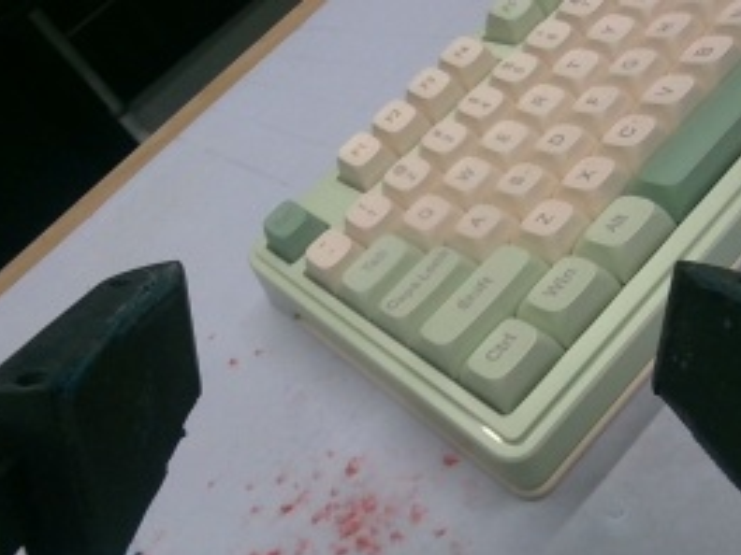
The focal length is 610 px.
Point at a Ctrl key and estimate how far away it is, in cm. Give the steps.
Location: (517, 354)
Edge pixels: (481, 396), (535, 332)
Span in pixels = sqrt((535 - 481)^2 + (396 - 332)^2) = 84 px
True span: about 2.1 cm
Distance from the camera = focal length * true span / span in pixels = 610 * 2.1 / 84 = 15.2 cm
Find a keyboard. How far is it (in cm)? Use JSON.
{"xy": [596, 147], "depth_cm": 18.5}
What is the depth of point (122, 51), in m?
1.459
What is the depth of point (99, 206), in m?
0.434
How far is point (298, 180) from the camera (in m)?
0.306
